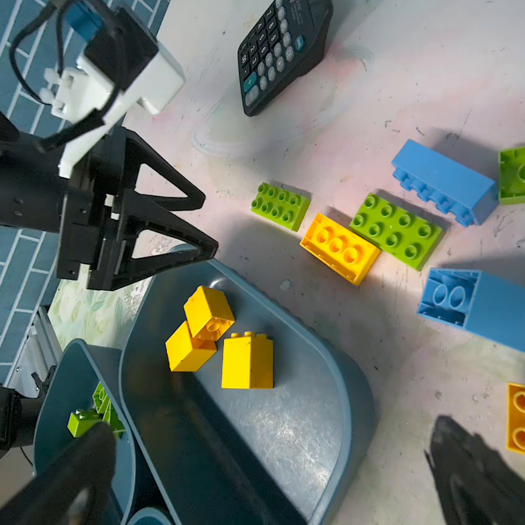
Operator: Tell me if the gripper is on the right or left side of the black calculator at (x=284, y=36) as shown in the photo.
Robot: Left.
Operator: Does 650mm of forward motion undershoot the black calculator at (x=284, y=36), in terms of where the gripper's fingertips end up? Answer yes or no.
Robot: No.
